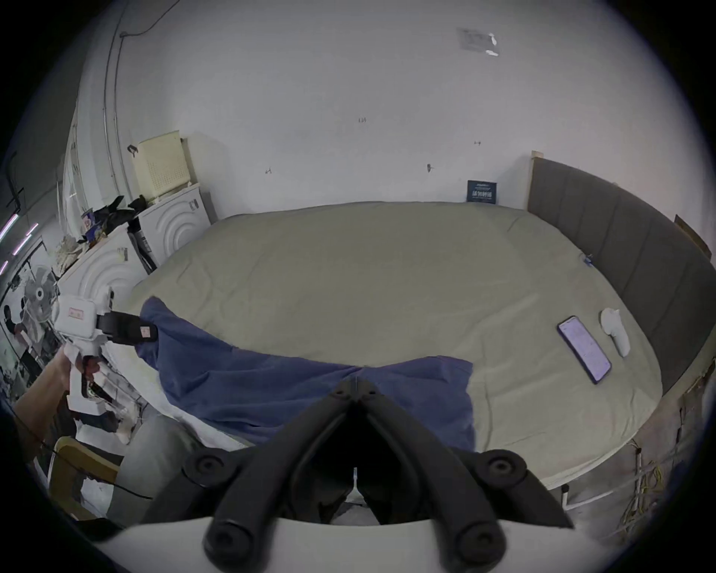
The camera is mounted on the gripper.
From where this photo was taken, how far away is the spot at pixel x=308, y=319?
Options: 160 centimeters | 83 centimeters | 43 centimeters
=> 43 centimeters
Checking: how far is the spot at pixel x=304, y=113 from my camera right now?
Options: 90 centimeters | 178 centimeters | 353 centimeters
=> 90 centimeters
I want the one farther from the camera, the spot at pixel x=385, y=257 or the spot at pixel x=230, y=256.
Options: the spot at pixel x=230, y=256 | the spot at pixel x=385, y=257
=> the spot at pixel x=230, y=256
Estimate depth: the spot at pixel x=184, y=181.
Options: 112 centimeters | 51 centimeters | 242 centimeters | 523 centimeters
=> 112 centimeters
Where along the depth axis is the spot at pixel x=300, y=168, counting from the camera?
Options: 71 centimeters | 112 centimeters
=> 112 centimeters
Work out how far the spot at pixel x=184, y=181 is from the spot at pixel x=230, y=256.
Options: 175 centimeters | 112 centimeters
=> 112 centimeters
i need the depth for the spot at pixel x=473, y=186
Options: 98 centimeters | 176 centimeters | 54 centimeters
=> 98 centimeters
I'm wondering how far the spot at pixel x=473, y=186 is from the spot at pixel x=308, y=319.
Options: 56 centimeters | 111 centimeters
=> 111 centimeters
